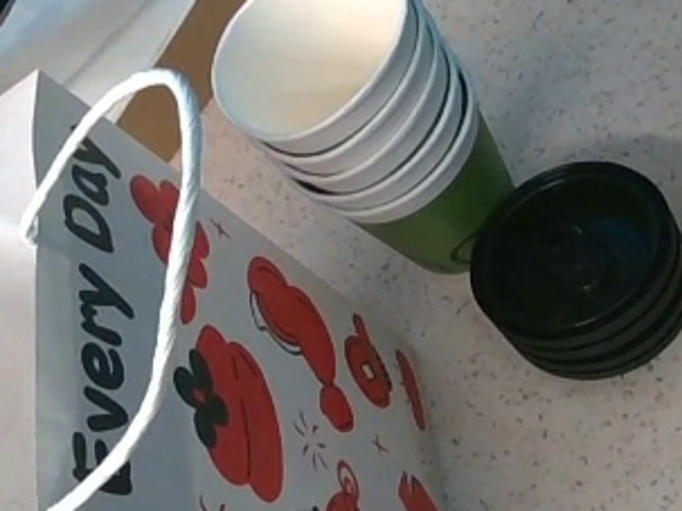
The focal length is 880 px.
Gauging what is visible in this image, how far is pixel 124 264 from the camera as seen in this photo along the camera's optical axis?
25.2 centimetres

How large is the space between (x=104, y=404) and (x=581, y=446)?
0.832ft

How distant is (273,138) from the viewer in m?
0.334

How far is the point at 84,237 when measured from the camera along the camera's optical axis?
24.2 centimetres

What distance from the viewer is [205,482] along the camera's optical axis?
0.240 meters

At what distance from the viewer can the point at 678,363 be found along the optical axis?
1.299ft

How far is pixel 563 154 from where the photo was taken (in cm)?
46.9

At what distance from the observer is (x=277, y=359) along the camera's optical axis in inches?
12.30

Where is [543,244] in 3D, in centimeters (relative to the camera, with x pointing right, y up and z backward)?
(9.2, 0.5, -40.6)

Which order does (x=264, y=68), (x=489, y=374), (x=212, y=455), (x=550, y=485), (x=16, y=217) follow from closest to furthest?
1. (x=212, y=455)
2. (x=16, y=217)
3. (x=264, y=68)
4. (x=550, y=485)
5. (x=489, y=374)

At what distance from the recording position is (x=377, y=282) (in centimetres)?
49.4

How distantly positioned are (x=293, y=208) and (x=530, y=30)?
0.572 feet

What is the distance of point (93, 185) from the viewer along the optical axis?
255 mm

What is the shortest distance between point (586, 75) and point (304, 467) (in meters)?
0.290

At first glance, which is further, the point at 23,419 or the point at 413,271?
the point at 413,271

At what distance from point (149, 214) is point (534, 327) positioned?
18.0cm

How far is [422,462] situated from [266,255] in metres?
0.127

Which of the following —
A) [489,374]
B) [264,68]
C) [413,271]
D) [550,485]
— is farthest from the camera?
[413,271]

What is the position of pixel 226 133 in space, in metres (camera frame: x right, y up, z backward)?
(-0.079, 0.083, -0.605)

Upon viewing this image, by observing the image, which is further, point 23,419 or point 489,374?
point 489,374

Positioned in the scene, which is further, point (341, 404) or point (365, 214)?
point (365, 214)

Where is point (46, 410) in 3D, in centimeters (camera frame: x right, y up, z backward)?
(-6.9, -3.6, -20.2)

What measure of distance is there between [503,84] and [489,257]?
0.146 meters
